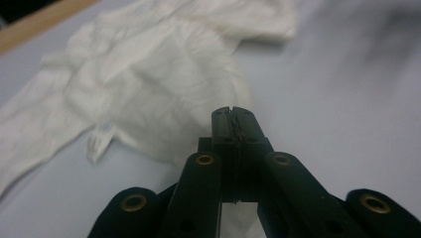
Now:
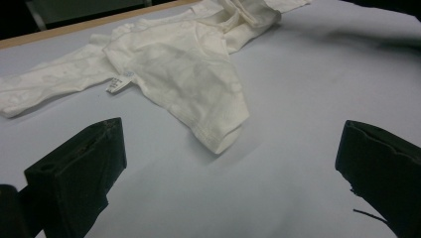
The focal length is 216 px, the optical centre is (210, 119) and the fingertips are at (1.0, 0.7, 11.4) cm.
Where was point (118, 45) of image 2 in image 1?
[82, 82]
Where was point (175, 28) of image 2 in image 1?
[149, 37]
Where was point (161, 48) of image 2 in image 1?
[137, 78]
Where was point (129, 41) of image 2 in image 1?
[94, 72]
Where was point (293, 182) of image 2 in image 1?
out of view
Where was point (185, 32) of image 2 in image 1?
[163, 38]
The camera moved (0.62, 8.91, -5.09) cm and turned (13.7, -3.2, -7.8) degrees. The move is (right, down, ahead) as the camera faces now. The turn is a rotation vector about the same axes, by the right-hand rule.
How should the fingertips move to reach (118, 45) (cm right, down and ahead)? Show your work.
Match in image 1: (82, 82)
Lens distortion: small
Without the rotation = (82, 82) rotated by (-13.7, 3.2, 7.8) degrees = (103, 119)
Shift in y = 119 - 45 = 74 px
Pixels from centre = 119 - 119 = 0 px
Depth = (focal length · move down - pixels from centre · move ahead) / shift = (216 · 8.91 - 0 · (-5.09)) / 74 = (1924.56 - 0) / 74 = 1924.56 / 74 = 26.0 cm
Right of the camera = (x - centre x) · depth / focal length = (118 - 210) · 26.0 / 216 = -11.1 cm
Down from the camera = (y - centre y) · depth / focal length = (45 - 119) · 26.0 / 216 = -8.9 cm
From the fingertips = (right, down, depth) - fingertips = (-11.1, -8.9, 26.0) - (1.0, 0.7, 11.4) = (-12.1, -9.6, 14.6) cm
Is that point where the fingertips would close? no
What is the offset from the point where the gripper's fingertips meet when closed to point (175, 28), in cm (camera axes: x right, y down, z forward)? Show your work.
Match in image 1: (149, 37)
Lens distortion: small
Without the rotation = (149, 37) rotated by (-13.7, 3.2, 7.8) degrees = (173, 87)
Shift in y = 87 - 28 = 59 px
Pixels from centre = 87 - 119 = -32 px
Depth = (focal length · move down - pixels from centre · move ahead) / shift = (216 · 8.91 - (-32) · (-5.09)) / 59 = (1924.56 - 162.88) / 59 = 1761.68 / 59 = 29.9 cm
Right of the camera = (x - centre x) · depth / focal length = (175 - 210) · 29.9 / 216 = -4.8 cm
Down from the camera = (y - centre y) · depth / focal length = (28 - 119) · 29.9 / 216 = -12.6 cm
From the fingertips = (right, down, depth) - fingertips = (-4.8, -12.6, 29.9) - (1.0, 0.7, 11.4) = (-5.8, -13.3, 18.5) cm
Is that point where the fingertips would close? no
